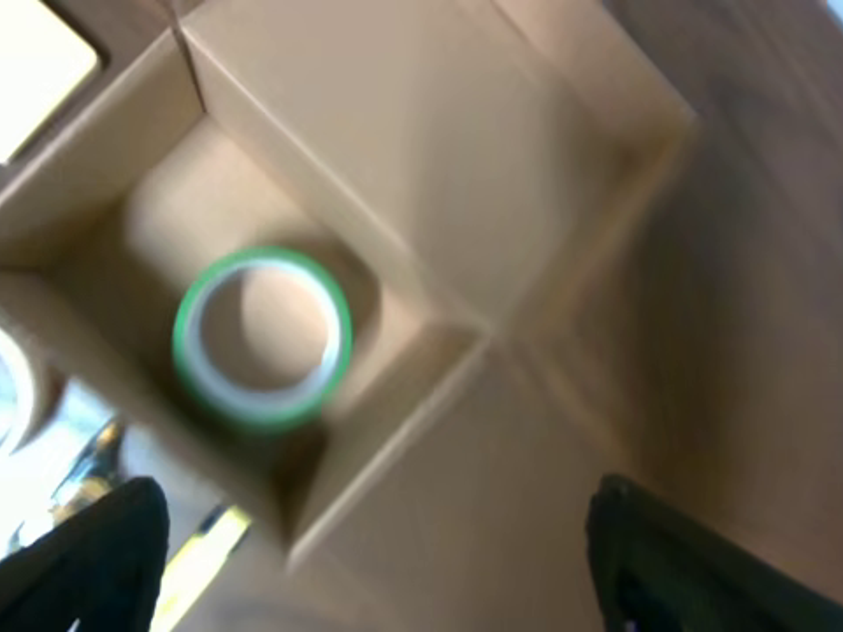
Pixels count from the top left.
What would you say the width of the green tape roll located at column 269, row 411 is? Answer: 9.1 centimetres
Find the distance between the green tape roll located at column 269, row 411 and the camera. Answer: 30.9 centimetres
